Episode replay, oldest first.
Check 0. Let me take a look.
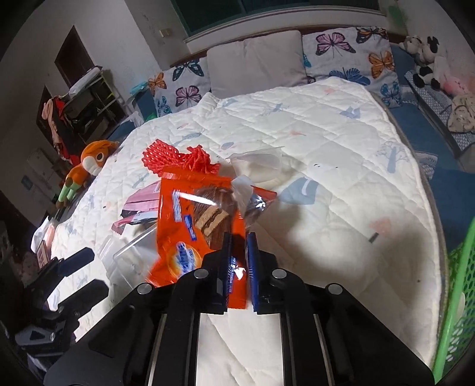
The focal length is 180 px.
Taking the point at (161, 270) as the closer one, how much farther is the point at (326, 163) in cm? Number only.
7.4
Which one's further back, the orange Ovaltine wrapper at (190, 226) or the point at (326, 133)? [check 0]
point at (326, 133)
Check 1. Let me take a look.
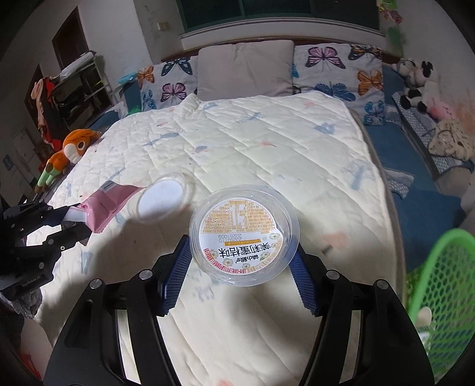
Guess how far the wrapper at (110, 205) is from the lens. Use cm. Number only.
12.7
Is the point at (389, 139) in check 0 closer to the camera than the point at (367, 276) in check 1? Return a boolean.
False
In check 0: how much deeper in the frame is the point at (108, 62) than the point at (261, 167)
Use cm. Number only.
91.9
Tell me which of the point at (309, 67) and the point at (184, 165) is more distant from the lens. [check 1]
point at (309, 67)
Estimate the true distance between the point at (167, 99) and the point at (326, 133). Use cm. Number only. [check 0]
119.4
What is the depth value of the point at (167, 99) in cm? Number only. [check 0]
109.0
